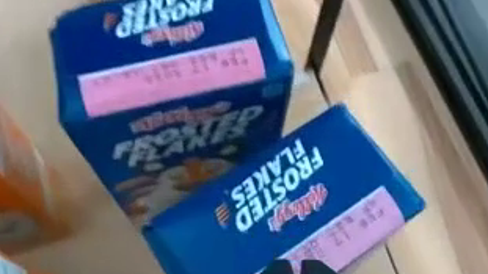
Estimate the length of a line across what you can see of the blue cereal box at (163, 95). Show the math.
Physical size ~ 7.1 cm
Edges: (68, 131), (287, 50)
Apparent size = sqrt((287 - 68)**2 + (131 - 50)**2) = 233 px
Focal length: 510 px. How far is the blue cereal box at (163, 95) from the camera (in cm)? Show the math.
Depth = focal length * physical size / apparent size = 510 * 7.1 / 233 = 15.5 cm
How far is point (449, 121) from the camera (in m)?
0.344
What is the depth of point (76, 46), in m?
0.155
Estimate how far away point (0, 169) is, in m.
0.183
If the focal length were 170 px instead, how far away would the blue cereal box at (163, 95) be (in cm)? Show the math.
Depth = focal length * physical size / apparent size = 170 * 7.1 / 233 = 5.2 cm
